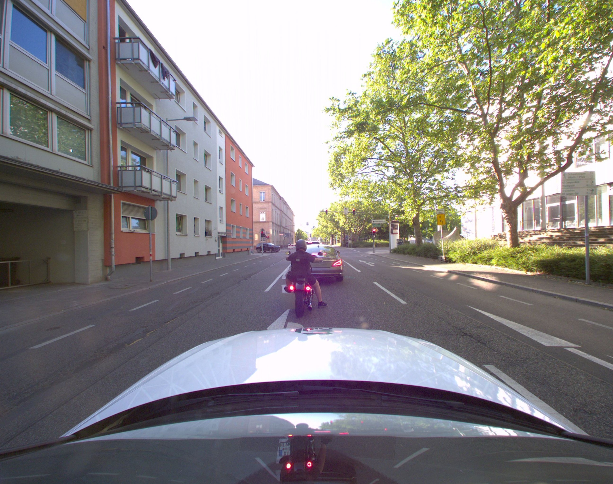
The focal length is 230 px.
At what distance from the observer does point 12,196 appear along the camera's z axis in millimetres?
7048

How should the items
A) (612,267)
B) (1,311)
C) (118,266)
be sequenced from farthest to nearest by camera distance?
(118,266), (612,267), (1,311)

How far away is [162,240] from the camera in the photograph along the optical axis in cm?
1290

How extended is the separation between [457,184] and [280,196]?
46.8 metres

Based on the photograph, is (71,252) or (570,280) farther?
(71,252)

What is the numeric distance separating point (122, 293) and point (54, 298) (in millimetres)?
1542

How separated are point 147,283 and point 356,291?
8.37 meters

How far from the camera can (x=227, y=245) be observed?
73.5 feet

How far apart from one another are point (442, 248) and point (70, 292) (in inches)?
743

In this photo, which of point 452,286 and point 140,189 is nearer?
point 452,286

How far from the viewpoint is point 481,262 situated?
12067mm

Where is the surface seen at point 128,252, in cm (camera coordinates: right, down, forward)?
(-837, 54, 1052)

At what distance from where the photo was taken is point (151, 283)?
9.30m

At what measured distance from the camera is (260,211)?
161 feet

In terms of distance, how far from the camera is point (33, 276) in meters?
8.65

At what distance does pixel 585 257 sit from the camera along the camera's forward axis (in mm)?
7216

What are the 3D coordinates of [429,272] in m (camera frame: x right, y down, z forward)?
(5.85, 1.54, 11.30)

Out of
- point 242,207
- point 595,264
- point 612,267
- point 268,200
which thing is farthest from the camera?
point 268,200

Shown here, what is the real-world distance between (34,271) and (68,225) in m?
2.09

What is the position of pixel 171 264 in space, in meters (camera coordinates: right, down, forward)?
(-8.43, 1.42, 13.88)

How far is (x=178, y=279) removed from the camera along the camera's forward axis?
1050 cm

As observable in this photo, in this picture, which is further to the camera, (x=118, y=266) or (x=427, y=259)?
(x=427, y=259)

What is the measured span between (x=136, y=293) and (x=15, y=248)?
19.9 ft
